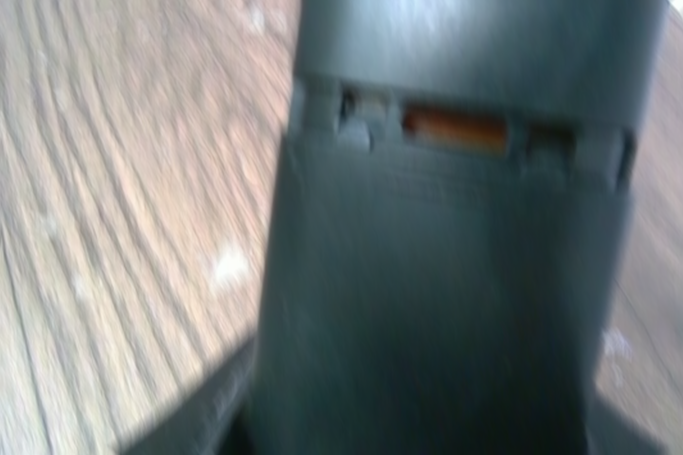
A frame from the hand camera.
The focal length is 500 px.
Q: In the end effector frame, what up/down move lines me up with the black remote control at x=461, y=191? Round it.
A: Up: 5 cm.
